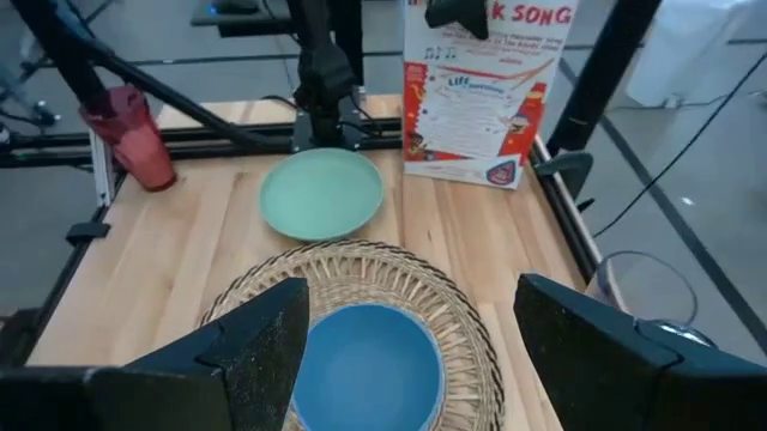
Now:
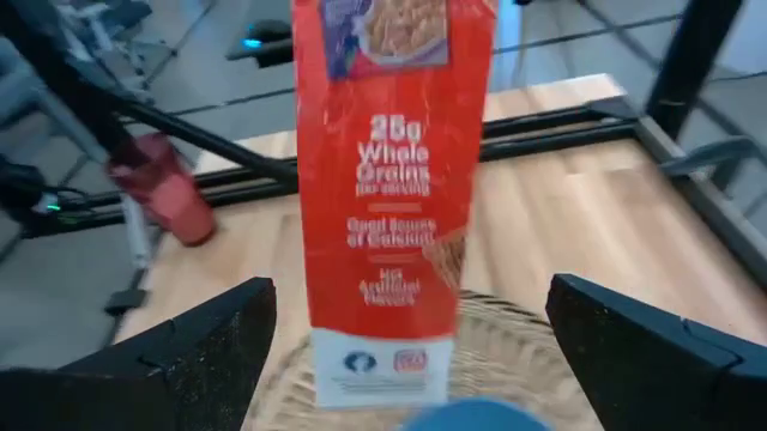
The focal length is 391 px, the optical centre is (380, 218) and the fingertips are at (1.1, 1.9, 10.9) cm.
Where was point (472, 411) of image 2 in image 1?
[369, 312]
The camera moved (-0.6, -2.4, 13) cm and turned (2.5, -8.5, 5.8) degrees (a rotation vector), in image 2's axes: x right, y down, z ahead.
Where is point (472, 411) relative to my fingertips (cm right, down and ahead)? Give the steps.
Match in image 1: (369, 312)
Lens distortion: small
Without the rotation = (369, 312) rotated by (-2.5, 8.5, -5.8) degrees = (438, 329)
Disparity in y = 329 - 411 = -82 px
Pixels from centre = 329 - 218 = 111 px
Depth = (focal length · move down - pixels from centre · move ahead) / disparity = (391 · (-2.4) - 111 · 13) / (-82) = (-938.4 - 1443) / (-82) = -2381.4 / (-82) = 29.0 cm
Right of the camera = (x - centre x) · depth / focal length = (472 - 380) · 29.0 / 391 = 6.8 cm
Down from the camera = (y - centre y) · depth / focal length = (411 - 218) · 29.0 / 391 = 14.3 cm
From the fingertips = (right, down, depth) - fingertips = (6.8, 14.3, 29.0) - (1.1, 1.9, 10.9) = (5.7, 12.4, 18.1) cm
If I closed now, would that point be between the fingertips? no
